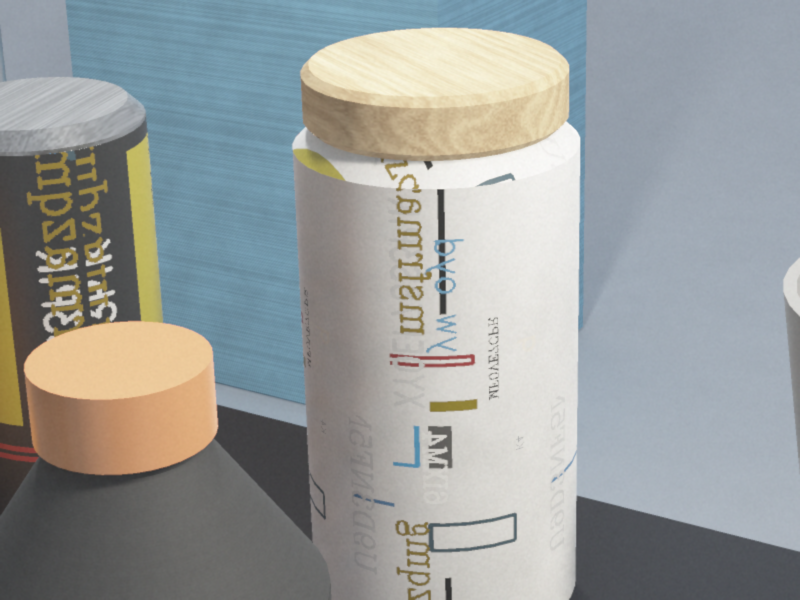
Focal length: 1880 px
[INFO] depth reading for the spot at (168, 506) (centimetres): 30
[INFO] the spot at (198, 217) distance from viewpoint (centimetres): 209
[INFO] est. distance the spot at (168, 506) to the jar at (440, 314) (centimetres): 15
